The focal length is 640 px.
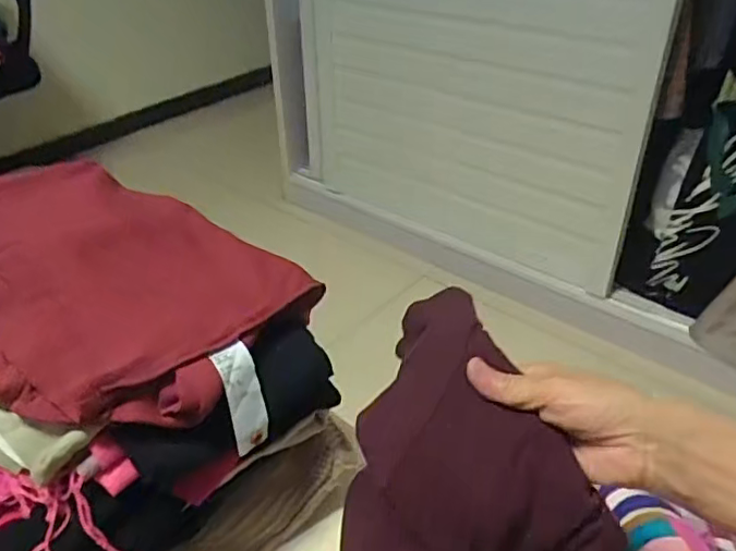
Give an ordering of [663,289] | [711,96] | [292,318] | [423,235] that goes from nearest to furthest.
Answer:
[292,318] < [711,96] < [663,289] < [423,235]

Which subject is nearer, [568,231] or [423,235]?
[568,231]

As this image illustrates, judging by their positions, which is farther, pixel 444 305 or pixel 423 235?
pixel 423 235

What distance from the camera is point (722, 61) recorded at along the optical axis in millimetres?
1245

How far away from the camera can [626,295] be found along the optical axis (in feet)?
4.81

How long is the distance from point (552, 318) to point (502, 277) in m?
0.17

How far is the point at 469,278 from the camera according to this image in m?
1.70

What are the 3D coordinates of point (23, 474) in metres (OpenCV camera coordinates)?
(-0.236, 0.136, 0.424)

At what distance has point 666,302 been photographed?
4.646 ft

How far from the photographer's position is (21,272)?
48.1 cm

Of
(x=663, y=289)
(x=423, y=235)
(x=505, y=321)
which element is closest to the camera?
(x=663, y=289)

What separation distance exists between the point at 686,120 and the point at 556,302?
49.1 centimetres

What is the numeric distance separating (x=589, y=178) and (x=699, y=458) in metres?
1.12

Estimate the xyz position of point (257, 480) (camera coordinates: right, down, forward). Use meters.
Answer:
(-0.091, 0.169, 0.518)

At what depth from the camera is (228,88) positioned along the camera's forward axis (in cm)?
238.4

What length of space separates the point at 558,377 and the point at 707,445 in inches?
3.31

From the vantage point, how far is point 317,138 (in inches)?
78.62

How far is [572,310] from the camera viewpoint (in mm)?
1521

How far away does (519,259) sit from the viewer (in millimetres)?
1592

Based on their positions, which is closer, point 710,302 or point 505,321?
point 710,302

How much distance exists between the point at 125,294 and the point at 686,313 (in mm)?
1247

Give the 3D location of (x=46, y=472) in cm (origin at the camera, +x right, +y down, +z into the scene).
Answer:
(-20.8, 12.8, 40.2)

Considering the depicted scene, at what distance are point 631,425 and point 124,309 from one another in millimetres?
350
